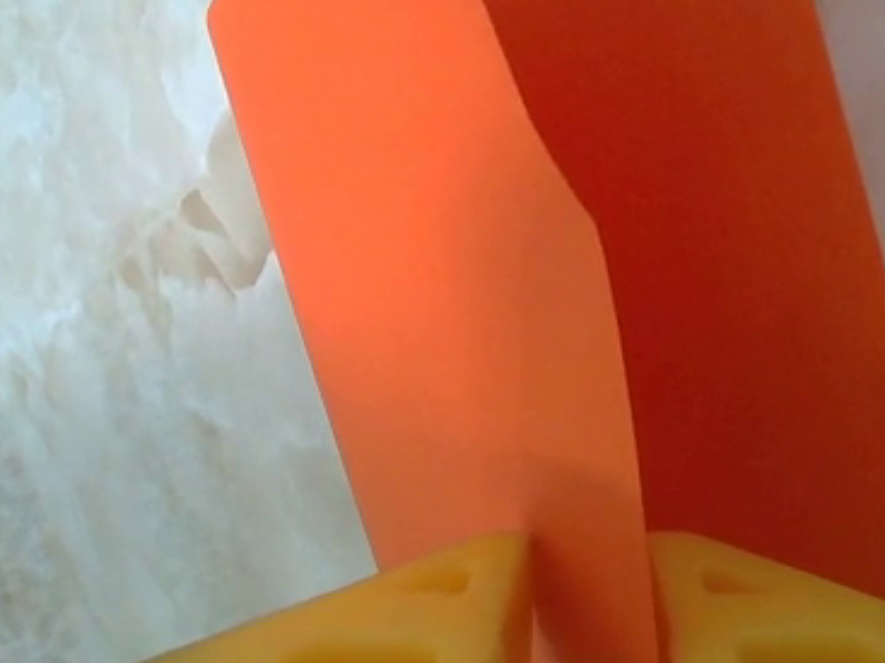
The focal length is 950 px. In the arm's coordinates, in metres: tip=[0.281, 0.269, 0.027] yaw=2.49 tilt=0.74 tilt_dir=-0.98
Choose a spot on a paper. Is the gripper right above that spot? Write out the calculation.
Paper: at (505, 377)
Spot straight below the gripper: (590, 575)
Gap right in the image ≈ -0.024 m
Gap up in the image ≈ 0.010 m
Image right, in the arm's axes = (cos(yaw), sin(yaw)) = (cos(2.49), sin(2.49)) = (-0.795, 0.606)
Image up, in the arm's axes = (-sin(yaw), cos(yaw)) = (-0.606, -0.795)
Move = gap right · image right + gap up · image up = -0.024 · (-0.795, 0.606) + 0.010 · (-0.606, -0.795) = (0.013, -0.022) m
Target = tip + move = (0.281, 0.269) + (0.013, -0.022) = (0.294, 0.247) m
Distance to move = √(0.013² + (-0.022)²) = 0.026 m
Lined up (within 0.02 m)? 0.026 ≥ 0.02, so no
